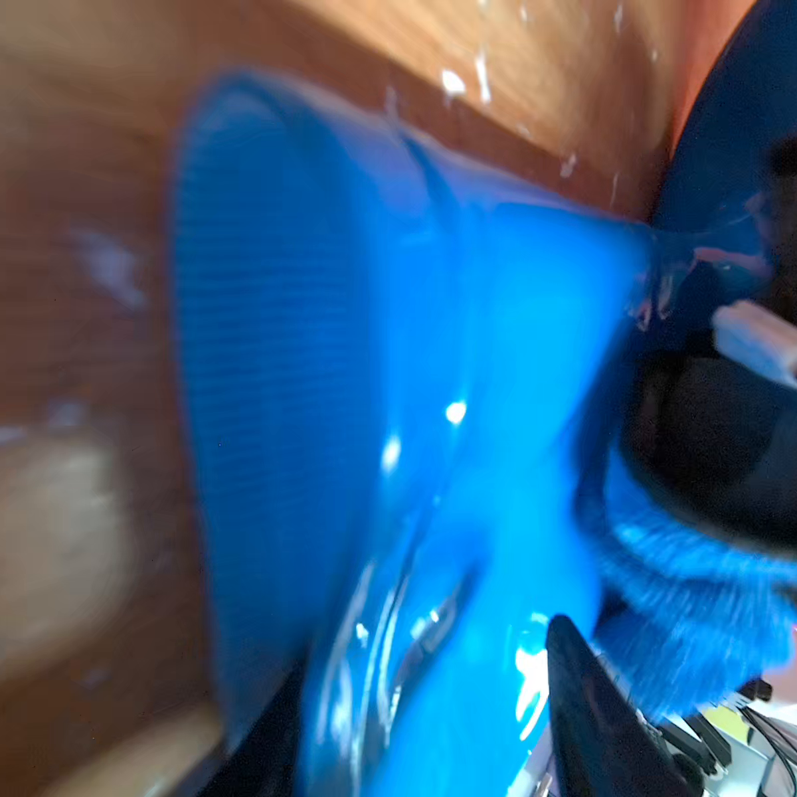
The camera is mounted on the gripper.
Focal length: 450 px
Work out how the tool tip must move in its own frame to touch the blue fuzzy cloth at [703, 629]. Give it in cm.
In the gripper's own frame, the offset from the fingertips to the blue fuzzy cloth at [703, 629] is 7.8 cm to the right, 3.2 cm down and 2.5 cm forward.
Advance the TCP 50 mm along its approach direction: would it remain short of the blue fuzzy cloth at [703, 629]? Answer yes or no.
no
